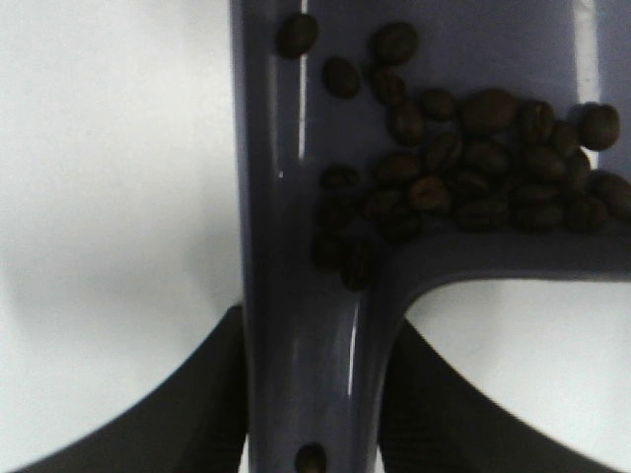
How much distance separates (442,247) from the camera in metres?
0.113

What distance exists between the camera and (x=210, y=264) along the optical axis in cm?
11.8

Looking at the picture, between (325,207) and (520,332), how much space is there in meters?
0.059

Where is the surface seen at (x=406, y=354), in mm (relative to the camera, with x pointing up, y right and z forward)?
(-27, 18, 94)

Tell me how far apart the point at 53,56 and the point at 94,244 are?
0.042 meters

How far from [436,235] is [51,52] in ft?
0.302

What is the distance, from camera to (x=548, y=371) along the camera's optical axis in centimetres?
12.5

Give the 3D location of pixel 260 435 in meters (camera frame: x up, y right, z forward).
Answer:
(-0.057, -0.014, 0.127)

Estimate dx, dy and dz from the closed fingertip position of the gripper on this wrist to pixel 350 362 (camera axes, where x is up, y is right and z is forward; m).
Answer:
(-0.006, 0.009, 0.003)

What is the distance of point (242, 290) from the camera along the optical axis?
0.119m

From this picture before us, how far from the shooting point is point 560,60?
0.350ft

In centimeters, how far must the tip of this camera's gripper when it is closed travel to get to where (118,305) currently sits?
4.9

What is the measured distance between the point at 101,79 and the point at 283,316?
0.067m

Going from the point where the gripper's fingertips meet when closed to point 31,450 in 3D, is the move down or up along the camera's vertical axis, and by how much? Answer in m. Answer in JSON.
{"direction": "down", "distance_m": 0.035}

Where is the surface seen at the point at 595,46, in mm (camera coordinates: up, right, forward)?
(36, 60, 106)

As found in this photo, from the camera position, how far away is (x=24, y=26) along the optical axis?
3.94 inches

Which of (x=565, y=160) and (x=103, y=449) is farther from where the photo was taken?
(x=565, y=160)

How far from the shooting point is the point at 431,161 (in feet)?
0.355

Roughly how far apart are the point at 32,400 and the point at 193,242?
6.7 centimetres

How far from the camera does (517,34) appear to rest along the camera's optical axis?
10.4cm

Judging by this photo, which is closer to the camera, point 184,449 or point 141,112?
point 184,449

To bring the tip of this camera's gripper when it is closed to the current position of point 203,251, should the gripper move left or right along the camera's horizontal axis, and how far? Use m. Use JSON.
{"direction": "left", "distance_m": 0.026}

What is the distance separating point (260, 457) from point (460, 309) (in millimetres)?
65

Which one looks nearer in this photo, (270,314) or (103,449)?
(103,449)

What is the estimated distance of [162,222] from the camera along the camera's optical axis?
0.114m
